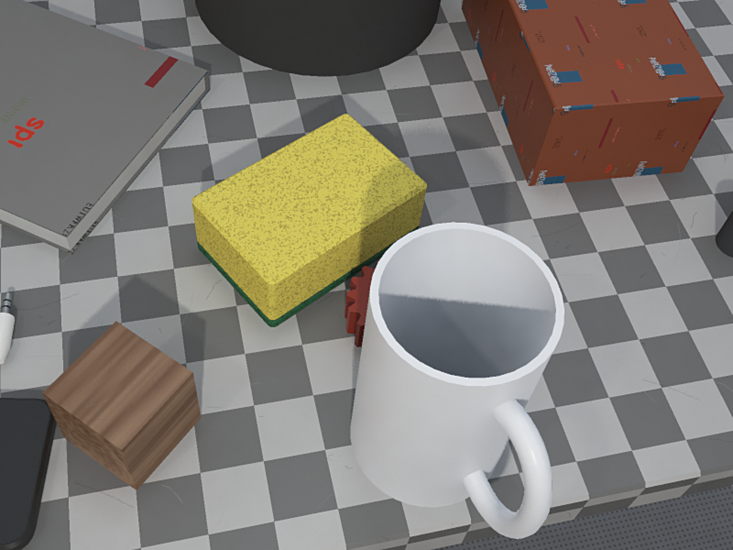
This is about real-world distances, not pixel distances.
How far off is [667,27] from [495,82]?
103 millimetres

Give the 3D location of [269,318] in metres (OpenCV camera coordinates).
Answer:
(-0.047, 0.021, 0.425)

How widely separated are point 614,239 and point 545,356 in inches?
7.94

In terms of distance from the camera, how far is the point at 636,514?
1.359 meters

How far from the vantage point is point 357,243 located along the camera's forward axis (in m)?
0.430

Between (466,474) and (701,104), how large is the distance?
0.248 meters

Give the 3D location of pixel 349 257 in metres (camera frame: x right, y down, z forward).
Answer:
(-0.008, -0.009, 0.435)

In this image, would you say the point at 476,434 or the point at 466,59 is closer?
the point at 476,434

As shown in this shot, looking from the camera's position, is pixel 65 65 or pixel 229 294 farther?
pixel 65 65

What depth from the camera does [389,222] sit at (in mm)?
439

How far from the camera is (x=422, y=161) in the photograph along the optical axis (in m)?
0.504

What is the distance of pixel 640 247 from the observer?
1.574 feet

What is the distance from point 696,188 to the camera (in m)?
0.509

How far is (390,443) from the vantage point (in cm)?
34.7

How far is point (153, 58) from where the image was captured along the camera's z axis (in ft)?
1.688

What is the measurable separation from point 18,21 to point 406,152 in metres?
0.247

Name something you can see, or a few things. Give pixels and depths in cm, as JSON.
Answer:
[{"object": "plug", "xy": [5, 327], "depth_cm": 41.1}, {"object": "mug", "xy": [464, 330], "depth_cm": 38.6}, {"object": "box", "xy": [594, 85], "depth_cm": 46.1}, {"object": "sponge", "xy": [307, 217], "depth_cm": 42.2}]
